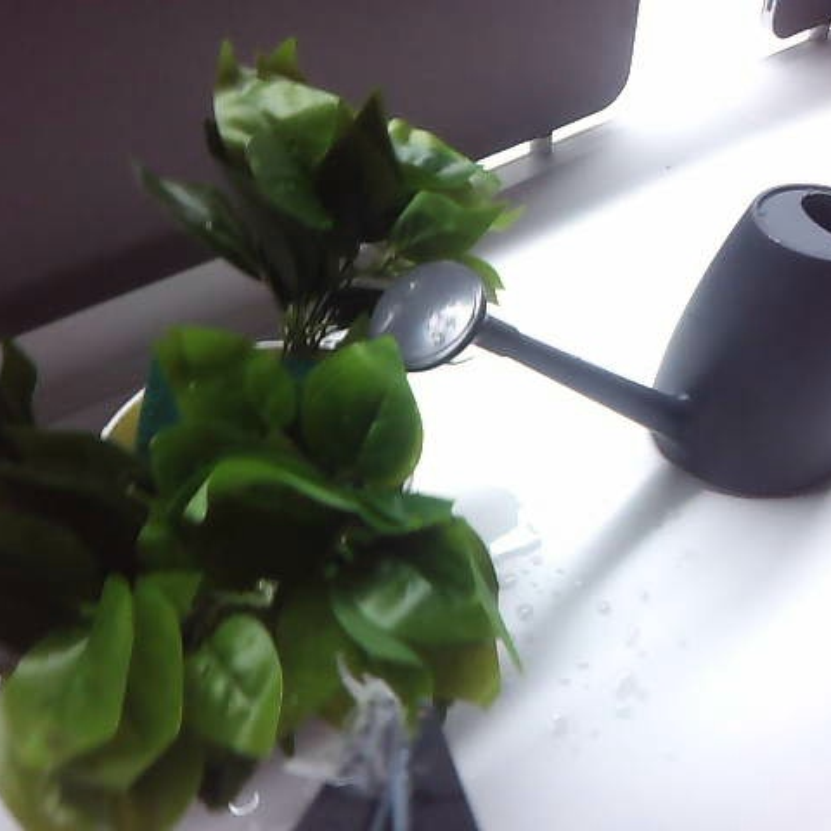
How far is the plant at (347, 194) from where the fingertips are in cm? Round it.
Around 31cm.
